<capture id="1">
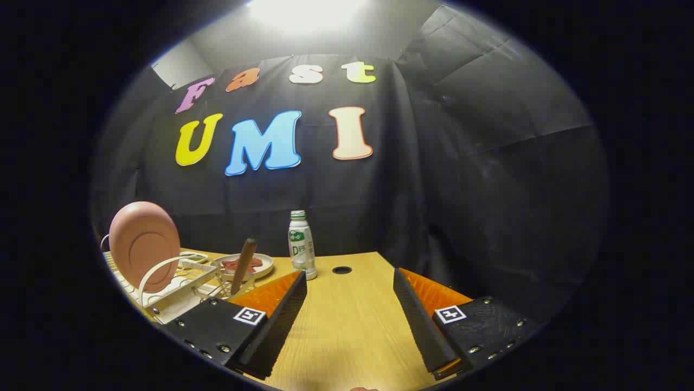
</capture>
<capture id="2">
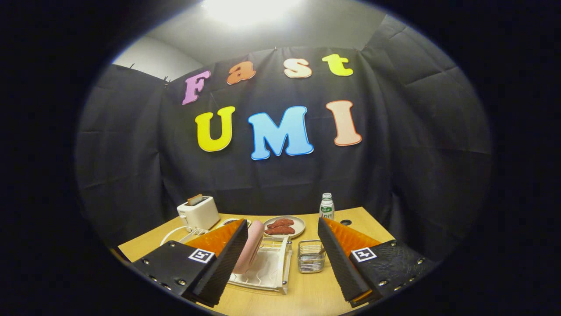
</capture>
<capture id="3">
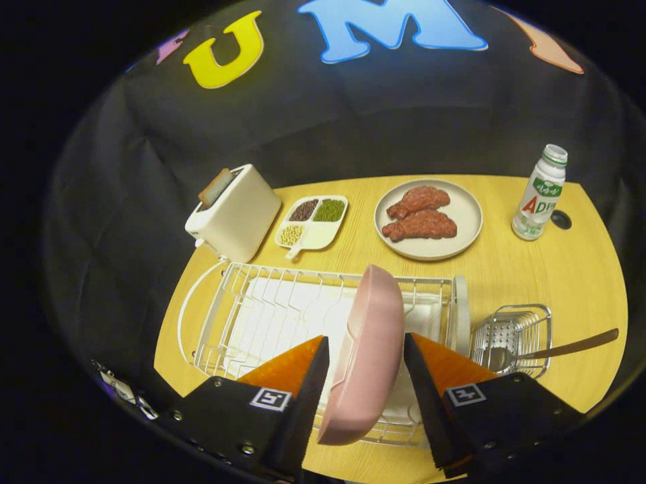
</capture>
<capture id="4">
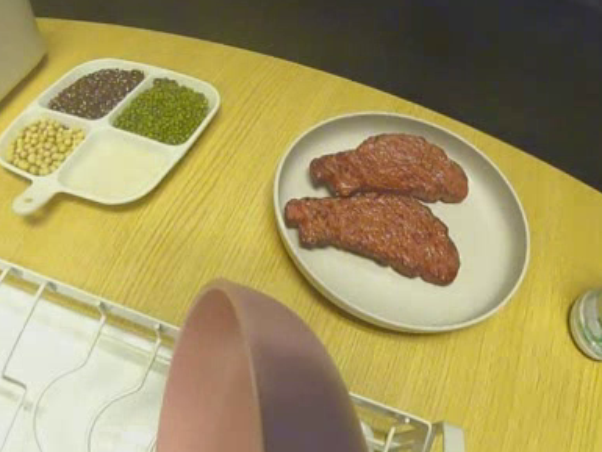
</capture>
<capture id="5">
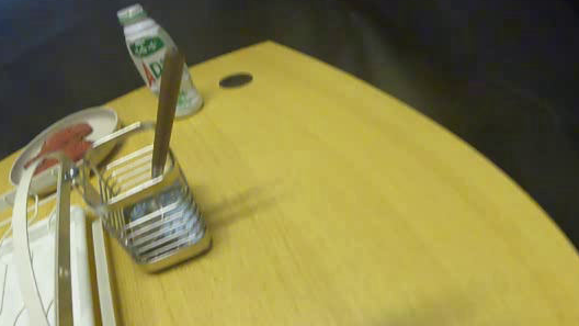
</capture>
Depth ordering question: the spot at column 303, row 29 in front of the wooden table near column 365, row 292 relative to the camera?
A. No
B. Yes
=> A
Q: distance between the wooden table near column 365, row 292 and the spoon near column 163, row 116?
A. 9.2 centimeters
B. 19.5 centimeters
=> B
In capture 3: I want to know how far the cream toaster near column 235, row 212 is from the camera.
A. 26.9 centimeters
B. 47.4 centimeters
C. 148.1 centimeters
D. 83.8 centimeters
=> B
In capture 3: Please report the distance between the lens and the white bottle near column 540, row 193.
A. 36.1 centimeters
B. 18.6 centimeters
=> B
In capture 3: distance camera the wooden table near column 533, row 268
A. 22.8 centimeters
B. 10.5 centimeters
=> A
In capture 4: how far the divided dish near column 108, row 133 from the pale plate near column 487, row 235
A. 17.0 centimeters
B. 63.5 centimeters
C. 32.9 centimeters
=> C
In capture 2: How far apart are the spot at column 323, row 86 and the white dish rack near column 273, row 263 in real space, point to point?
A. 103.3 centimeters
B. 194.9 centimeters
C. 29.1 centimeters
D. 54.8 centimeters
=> A
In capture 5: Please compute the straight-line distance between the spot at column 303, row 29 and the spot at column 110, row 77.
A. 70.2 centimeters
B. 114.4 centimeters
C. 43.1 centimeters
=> C
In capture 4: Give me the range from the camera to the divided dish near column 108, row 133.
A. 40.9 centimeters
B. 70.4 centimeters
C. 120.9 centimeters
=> A
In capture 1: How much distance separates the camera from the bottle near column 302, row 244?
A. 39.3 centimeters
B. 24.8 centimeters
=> A
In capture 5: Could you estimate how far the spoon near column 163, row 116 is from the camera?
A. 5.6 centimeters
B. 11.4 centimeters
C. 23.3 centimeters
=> C
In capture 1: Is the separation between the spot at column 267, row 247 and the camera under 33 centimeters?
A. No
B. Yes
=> A
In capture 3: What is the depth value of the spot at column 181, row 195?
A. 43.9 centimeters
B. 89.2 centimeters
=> B
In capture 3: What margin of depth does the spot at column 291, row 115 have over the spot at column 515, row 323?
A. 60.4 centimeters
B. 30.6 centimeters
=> B
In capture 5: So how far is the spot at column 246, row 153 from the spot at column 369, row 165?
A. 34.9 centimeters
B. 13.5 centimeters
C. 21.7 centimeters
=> B
